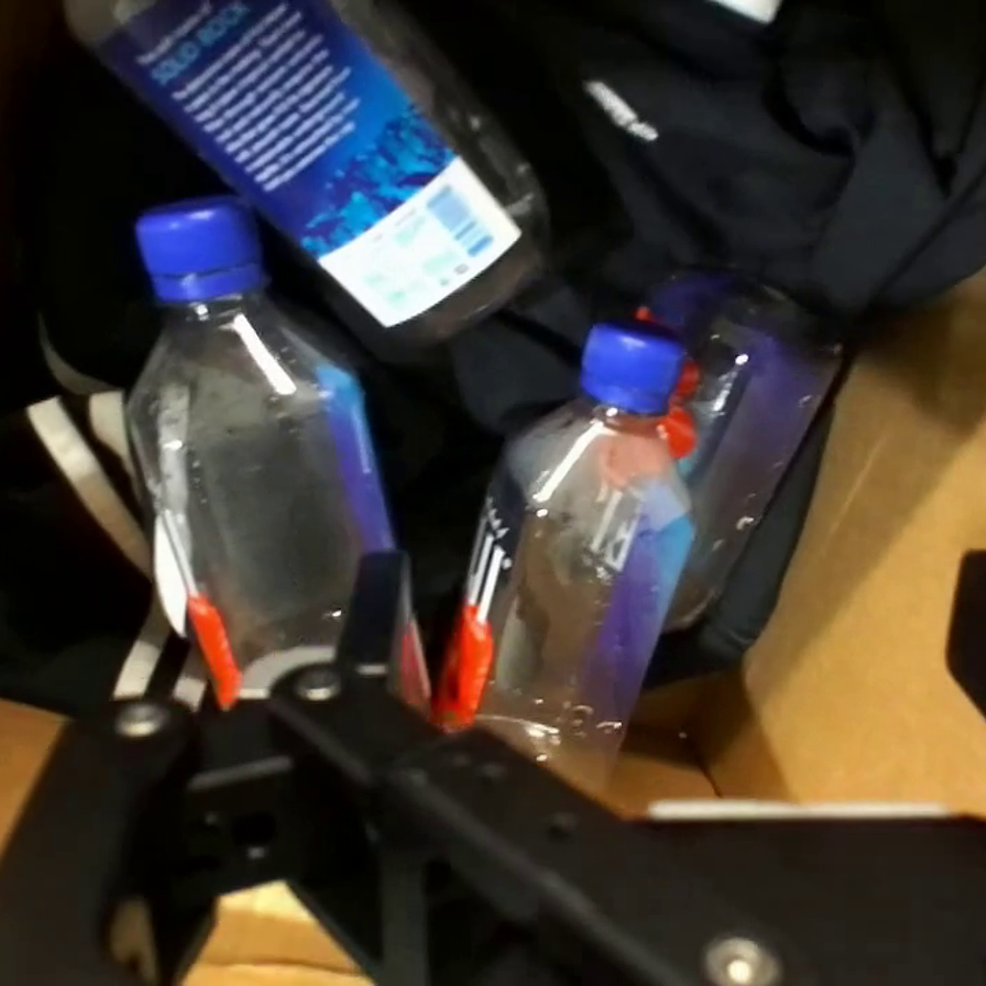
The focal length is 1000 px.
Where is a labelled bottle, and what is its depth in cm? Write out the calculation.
Location: (248, 406)
Endpoints: (140, 472), (364, 408)
Size in the image = √((364 − 140)² + (472 − 408)²) = 233 px
True size ≈ 6.4 cm
Distance from the camera = focal length × true size ÷ size in the image = 1000 × 6.4 ÷ 233 = 27.5 cm
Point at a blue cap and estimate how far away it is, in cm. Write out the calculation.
Location: (199, 234)
Endpoints: (144, 262), (258, 237)
Size in the image = √((258 − 144)² + (262 − 237)²) = 117 px
True size ≈ 3.0 cm
Distance from the camera = focal length × true size ÷ size in the image = 1000 × 3.0 ÷ 117 = 25.6 cm
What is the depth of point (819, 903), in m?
0.086
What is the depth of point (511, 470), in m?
0.326
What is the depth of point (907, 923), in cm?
8.4
